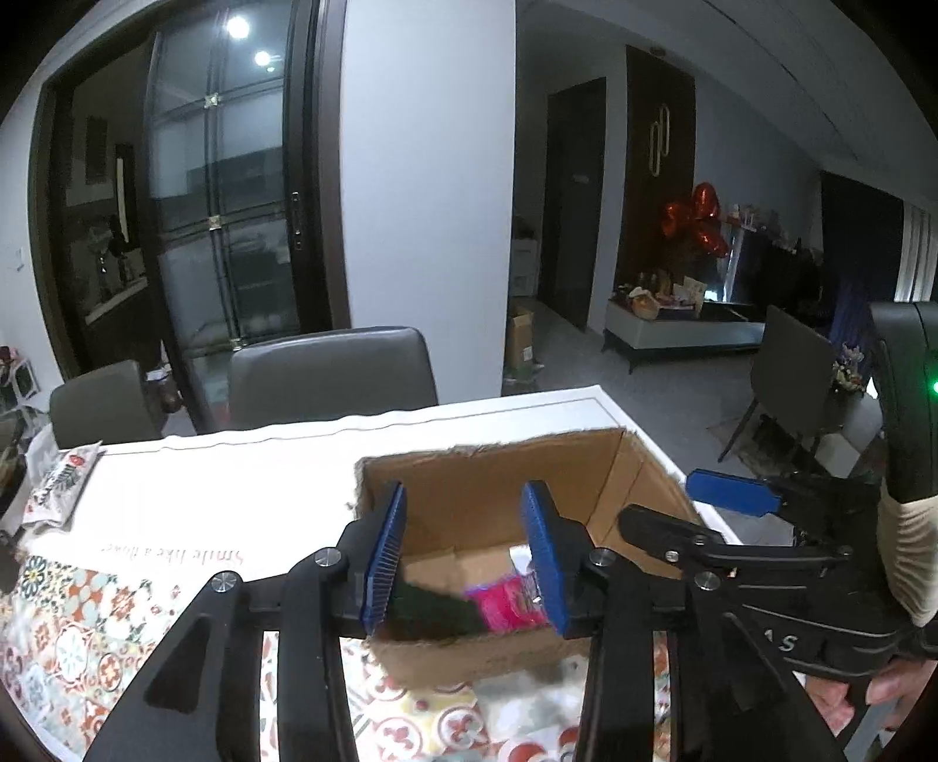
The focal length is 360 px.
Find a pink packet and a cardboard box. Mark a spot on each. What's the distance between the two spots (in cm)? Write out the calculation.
Pink packet: at (506, 606), depth ≈ 28.1 cm
Cardboard box: at (519, 337), depth ≈ 147.6 cm
Offset across the image ≈ 48.1 cm
Depth offset = 147.6 - 28.1 = 119.5 cm
Distance = √(offset across the image² + depth offset²) = √(48.1² + 119.5²) = 128.8 cm
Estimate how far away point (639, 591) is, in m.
0.07
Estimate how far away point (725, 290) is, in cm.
242.2
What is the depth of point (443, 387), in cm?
149.7
